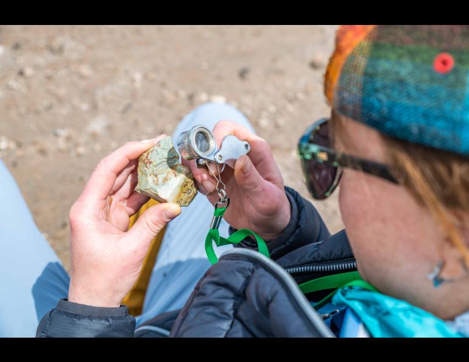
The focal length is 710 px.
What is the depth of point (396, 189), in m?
0.561
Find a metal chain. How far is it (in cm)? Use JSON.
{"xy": [219, 183], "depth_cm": 78.0}
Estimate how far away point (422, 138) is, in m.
0.523
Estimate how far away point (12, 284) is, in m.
0.829
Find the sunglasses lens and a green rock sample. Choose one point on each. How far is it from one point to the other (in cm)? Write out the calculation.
Sunglasses lens: pixel (318, 169), depth ~ 65.3 cm
Green rock sample: pixel (165, 175), depth ~ 73.8 cm
Offset across the image ~ 14.9 cm
Depth offset = 73.8 - 65.3 = 8.5 cm
Distance = sqrt(offset across the image**2 + depth offset**2) = sqrt(14.9**2 + 8.5**2) = 17.2 cm
